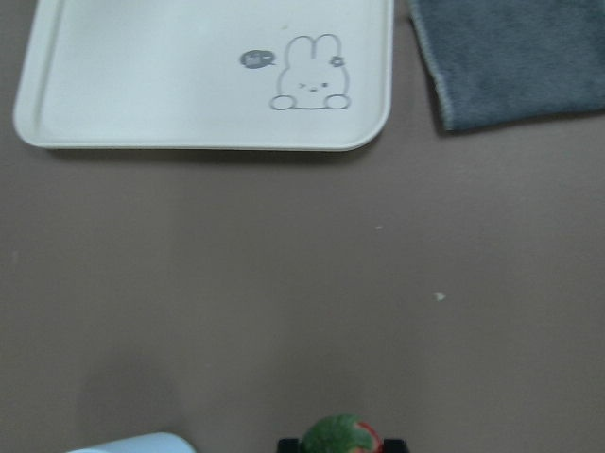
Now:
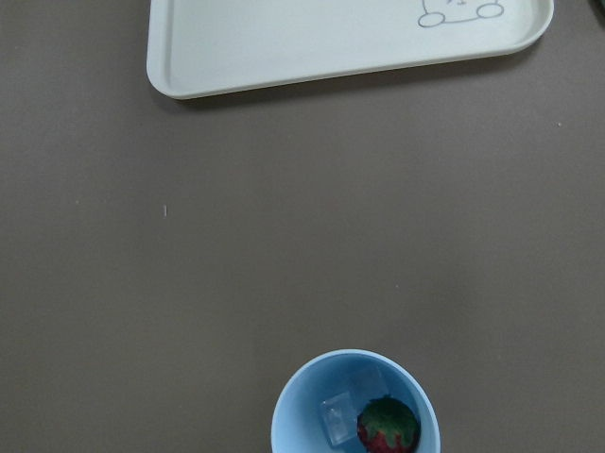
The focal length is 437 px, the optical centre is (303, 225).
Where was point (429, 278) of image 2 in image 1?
[234, 362]
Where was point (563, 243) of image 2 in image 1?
[357, 346]
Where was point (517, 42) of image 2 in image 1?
[352, 141]
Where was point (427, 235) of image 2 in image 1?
[240, 319]
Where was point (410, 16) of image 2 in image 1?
[265, 96]
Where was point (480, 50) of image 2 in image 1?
[315, 144]
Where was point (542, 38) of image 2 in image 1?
[378, 139]
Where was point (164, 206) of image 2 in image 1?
[15, 252]
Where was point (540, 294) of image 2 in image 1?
[326, 393]
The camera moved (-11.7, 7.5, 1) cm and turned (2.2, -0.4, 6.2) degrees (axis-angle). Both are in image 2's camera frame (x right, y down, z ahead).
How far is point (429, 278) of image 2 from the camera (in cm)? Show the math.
Match in image 1: (234, 362)
Lens distortion: small
Without the rotation = (234, 362) rotated by (-2.2, 0.4, -6.2) degrees = (253, 387)
Shift in x = 253 − 429 = -176 px
Pixels from centre = 253 − 303 = -50 px
Depth = (focal length × move right − pixels from centre × move ahead) ÷ shift = (437 × (-11.7) − (-50) × 1) ÷ (-176) = (-5112.9 − (-50)) ÷ (-176) = -5062.9 ÷ (-176) = 28.8 cm
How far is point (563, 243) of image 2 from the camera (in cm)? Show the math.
Match in image 1: (357, 346)
Lens distortion: small
Without the rotation = (357, 346) rotated by (-2.2, 0.4, -6.2) degrees = (375, 358)
Shift in x = 375 − 563 = -188 px
Pixels from centre = 375 − 303 = 72 px
Depth = (focal length × move right − pixels from centre × move ahead) ÷ shift = (437 × (-11.7) − 72 × 1) ÷ (-188) = (-5112.9 − 72) ÷ (-188) = -5184.9 ÷ (-188) = 27.6 cm
